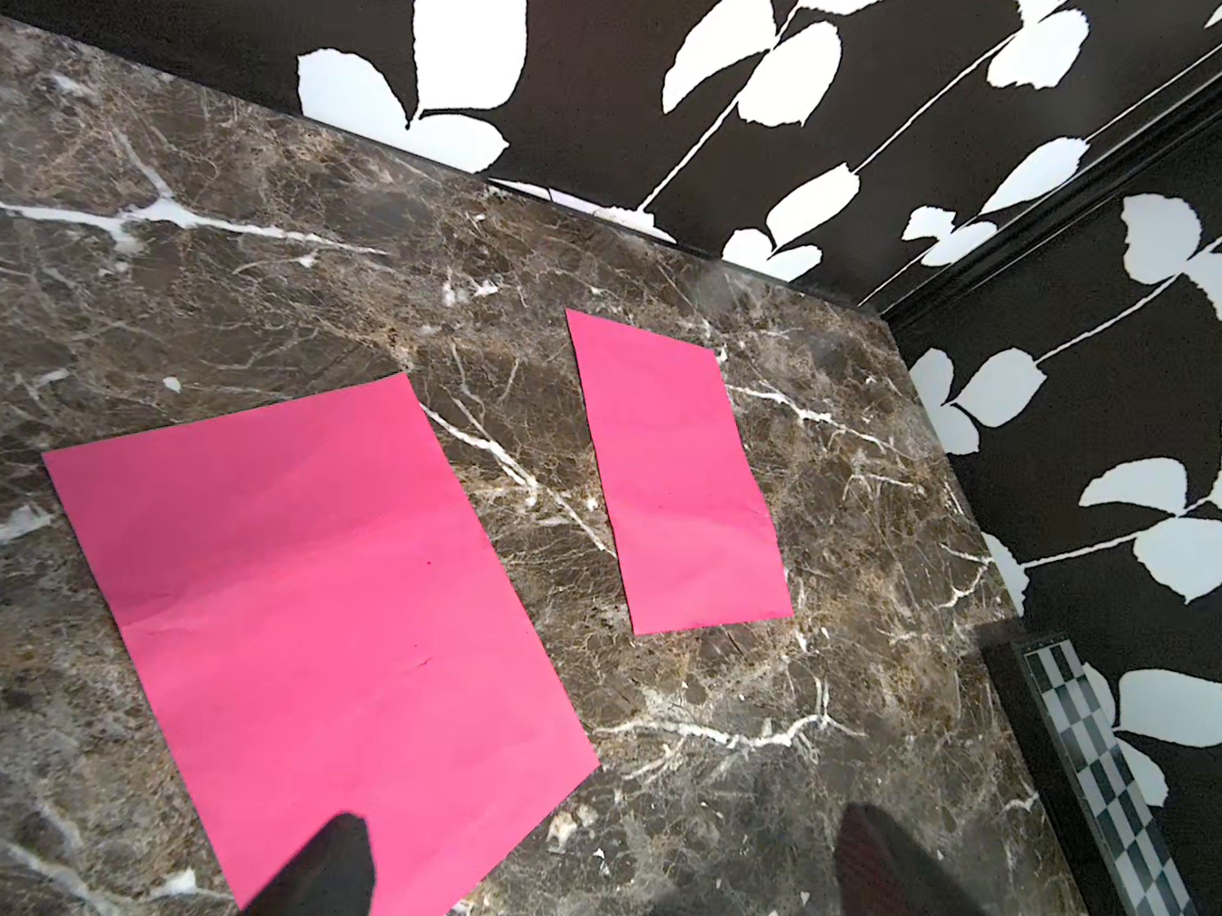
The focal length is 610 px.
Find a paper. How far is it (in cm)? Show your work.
Location: (349, 679)
Edge pixels: (218, 418), (452, 903)
Size in pixels = √((452 - 218)² + (903 - 418)²) = 538 px
Physical size ≈ 20.7 cm
Depth = focal length × physical size / size in pixels = 610 × 20.7 / 538 = 23.5 cm
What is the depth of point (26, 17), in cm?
29.7
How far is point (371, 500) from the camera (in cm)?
28.2
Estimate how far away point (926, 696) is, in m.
0.493
